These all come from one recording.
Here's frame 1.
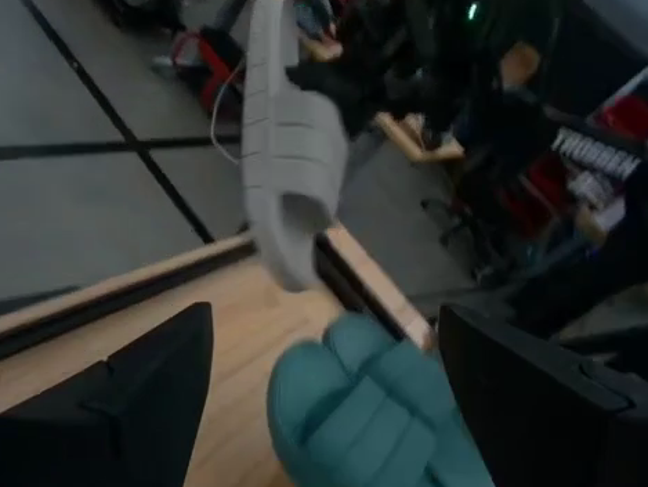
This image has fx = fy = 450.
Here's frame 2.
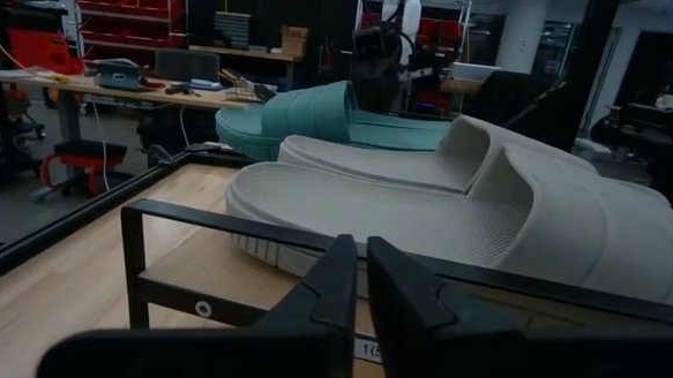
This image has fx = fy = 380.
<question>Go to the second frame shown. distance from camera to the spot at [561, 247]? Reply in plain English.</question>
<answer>Measured from the camera, the spot at [561, 247] is 127 mm away.</answer>
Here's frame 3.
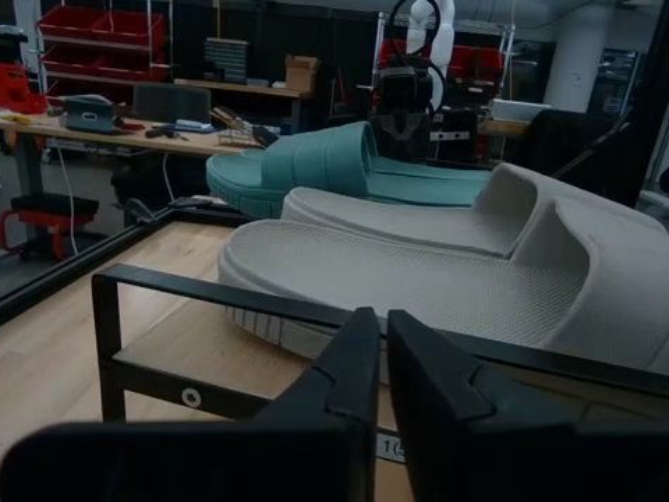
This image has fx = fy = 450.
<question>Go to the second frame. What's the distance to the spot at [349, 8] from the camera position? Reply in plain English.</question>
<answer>From the look of it, the spot at [349, 8] is 4533 mm from the camera.</answer>
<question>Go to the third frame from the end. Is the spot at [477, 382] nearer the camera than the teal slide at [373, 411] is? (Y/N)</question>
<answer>Y</answer>
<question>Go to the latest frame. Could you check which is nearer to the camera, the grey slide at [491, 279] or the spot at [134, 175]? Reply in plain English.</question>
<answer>Of the grey slide at [491, 279] and the spot at [134, 175], nearest the camera position is the grey slide at [491, 279].</answer>
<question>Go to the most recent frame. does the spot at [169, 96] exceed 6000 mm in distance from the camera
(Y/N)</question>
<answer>N</answer>
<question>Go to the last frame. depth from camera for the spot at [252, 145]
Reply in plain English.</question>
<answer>From where the picture was taken, the spot at [252, 145] is about 2121 mm away.</answer>
